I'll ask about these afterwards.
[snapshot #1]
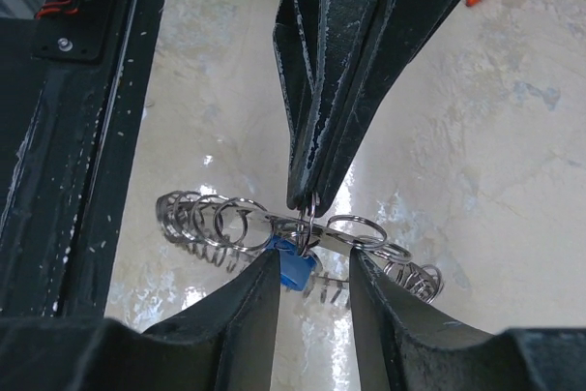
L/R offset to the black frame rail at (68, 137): 24.9 cm to the left
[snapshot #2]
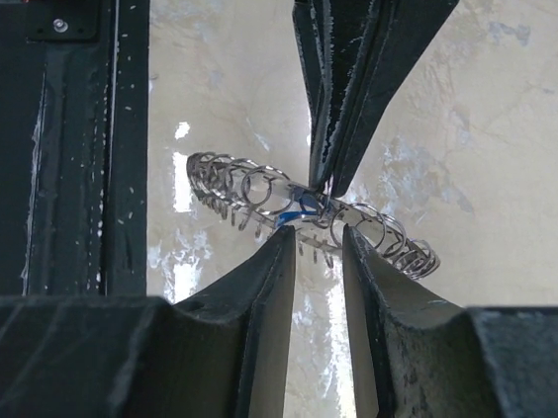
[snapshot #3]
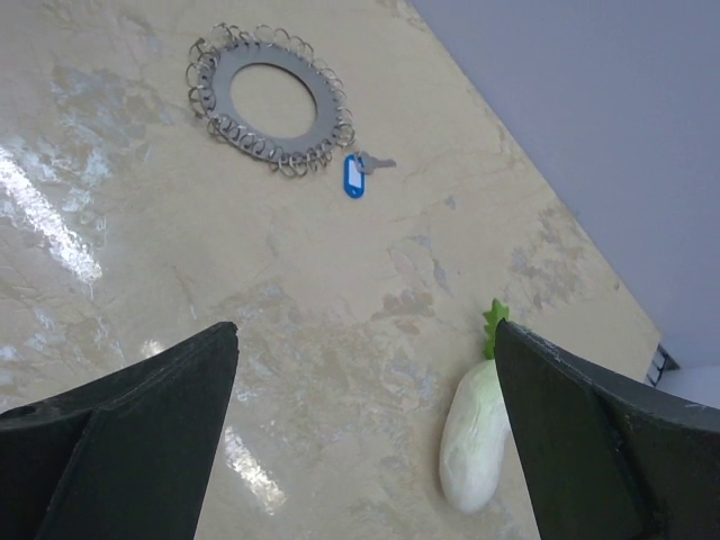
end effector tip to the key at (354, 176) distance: 31.7 cm
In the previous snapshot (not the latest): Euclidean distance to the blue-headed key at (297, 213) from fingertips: 1.6 cm
